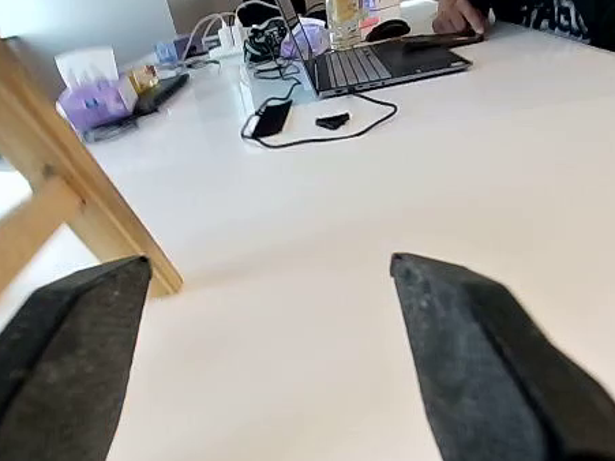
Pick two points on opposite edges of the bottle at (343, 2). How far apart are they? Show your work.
True size ≈ 7.7 cm
Edge pixels: (326, 4), (361, 2)
Size in pixels = √((361 − 326)² + (4 − 2)²) = 35 px
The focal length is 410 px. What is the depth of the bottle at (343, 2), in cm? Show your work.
Depth = focal length × true size ÷ size in pixels = 410 × 7.7 ÷ 35 = 90.2 cm
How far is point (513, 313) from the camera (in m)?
0.066
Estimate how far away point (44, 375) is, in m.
0.060
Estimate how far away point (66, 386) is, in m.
0.065
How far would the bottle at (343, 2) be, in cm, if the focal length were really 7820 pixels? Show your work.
Depth = focal length × true size ÷ size in pixels = 7820 × 7.7 ÷ 35 = 1720.4 cm
